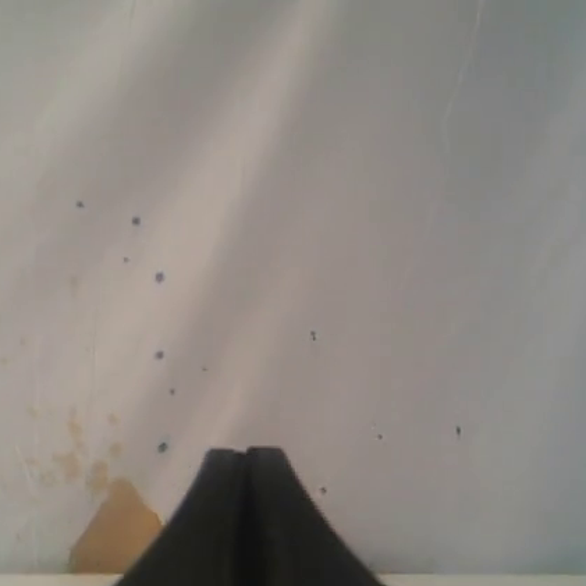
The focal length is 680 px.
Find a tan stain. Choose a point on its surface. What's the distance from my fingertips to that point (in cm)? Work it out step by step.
Where the fingertips would meet: at (242, 486), depth ≈ 12.0 cm
Tan stain: at (117, 529), depth ≈ 71.5 cm
Forward = object depth - fingertip depth = 71.5 - 12.0 = 59.5 cm
Right of the fingertips ≈ -12.1 cm
Down from the fingertips ≈ 20.3 cm
Total distance = sqrt(forward^2 + right^2 + down^2) = sqrt(59.5^2 + (-12.1)^2 + 20.3^2) = 64.0 cm
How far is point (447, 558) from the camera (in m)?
0.782
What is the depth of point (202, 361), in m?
0.696
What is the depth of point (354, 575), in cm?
7.7
